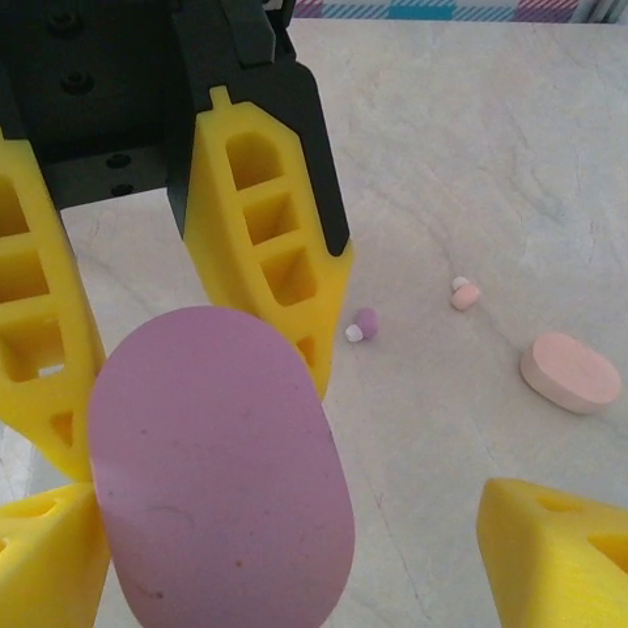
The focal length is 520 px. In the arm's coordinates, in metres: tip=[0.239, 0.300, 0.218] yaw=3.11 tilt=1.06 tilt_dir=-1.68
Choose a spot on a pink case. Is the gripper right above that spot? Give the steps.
Pink case: pixel (569, 373)
Going straight down, the gripper lands at: (296, 509)
Error right in the picture ≈ 0.201 m
Error up in the picture ≈ 0.130 m
Picture right, in the arm's axes = (cos(yaw), sin(yaw)) = (cos(3.11), sin(3.11)) = (-1.000, 0.032)
Picture up, in the arm's axes = (-sin(yaw), cos(yaw)) = (-0.032, -1.000)
Move = error right × picture right + error up × picture up = 0.201 × (-1.000, 0.032) + 0.130 × (-0.032, -1.000) = (-0.205, -0.124) m
Goal = tip + move = (0.239, 0.300) + (-0.205, -0.124) = (0.034, 0.176) m
Distance to move = √((-0.205)² + (-0.124)²) = 0.240 m
Lined up (within 0.02 m)? 0.240 ≥ 0.02, so no
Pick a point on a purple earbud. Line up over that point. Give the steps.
Purple earbud: pixel (363, 323)
Going straight down, the gripper lands at: (296, 509)
Error right in the picture ≈ 0.073 m
Error up in the picture ≈ 0.171 m
Picture right, in the arm's axes = (cos(yaw), sin(yaw)) = (cos(3.11), sin(3.11)) = (-1.000, 0.032)
Picture up, in the arm's axes = (-sin(yaw), cos(yaw)) = (-0.032, -1.000)
Move = error right × picture right + error up × picture up = 0.073 × (-1.000, 0.032) + 0.171 × (-0.032, -1.000) = (-0.078, -0.169) m
Goal = tip + move = (0.239, 0.300) + (-0.078, -0.169) = (0.161, 0.131) m
Distance to move = √((-0.078)² + (-0.169)²) = 0.186 m
Already lined up (within 0.02 m)? 0.186 ≥ 0.02, so no
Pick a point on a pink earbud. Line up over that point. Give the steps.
Pink earbud: pixel (465, 295)
Going straight down, the gripper lands at: (296, 509)
Error right in the picture ≈ 0.148 m
Error up in the picture ≈ 0.197 m
Picture right, in the arm's axes = (cos(yaw), sin(yaw)) = (cos(3.11), sin(3.11)) = (-1.000, 0.032)
Picture up, in the arm's axes = (-sin(yaw), cos(yaw)) = (-0.032, -1.000)
Move = error right × picture right + error up × picture up = 0.148 × (-1.000, 0.032) + 0.197 × (-0.032, -1.000) = (-0.154, -0.192) m
Goal = tip + move = (0.239, 0.300) + (-0.154, -0.192) = (0.085, 0.108) m
Distance to move = √((-0.154)² + (-0.192)²) = 0.246 m
Already lined up (within 0.02 m)? 0.246 ≥ 0.02, so no
